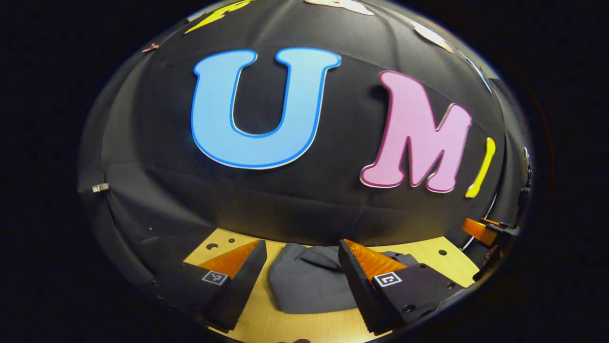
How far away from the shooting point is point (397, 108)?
241mm

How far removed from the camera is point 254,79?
242mm

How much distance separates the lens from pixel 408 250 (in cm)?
43.8

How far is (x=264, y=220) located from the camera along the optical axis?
1.356ft

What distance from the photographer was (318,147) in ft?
0.96

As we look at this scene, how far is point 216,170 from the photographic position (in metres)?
0.33

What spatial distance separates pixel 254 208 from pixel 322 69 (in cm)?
40.9

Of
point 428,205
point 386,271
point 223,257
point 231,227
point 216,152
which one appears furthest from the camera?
point 231,227

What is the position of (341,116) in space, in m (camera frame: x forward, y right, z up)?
(0.265, 0.073, 0.123)

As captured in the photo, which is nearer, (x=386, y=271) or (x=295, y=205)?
(x=386, y=271)

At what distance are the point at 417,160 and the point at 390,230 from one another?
27.6 centimetres

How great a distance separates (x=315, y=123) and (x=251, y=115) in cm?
12.8

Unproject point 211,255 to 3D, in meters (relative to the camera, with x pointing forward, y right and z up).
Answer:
(0.364, -0.300, -0.299)

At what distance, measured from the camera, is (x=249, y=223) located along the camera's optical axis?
43.4 cm

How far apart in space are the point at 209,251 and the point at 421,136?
0.71 meters

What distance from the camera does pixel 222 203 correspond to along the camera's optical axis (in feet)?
1.29

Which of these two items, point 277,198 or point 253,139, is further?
point 277,198
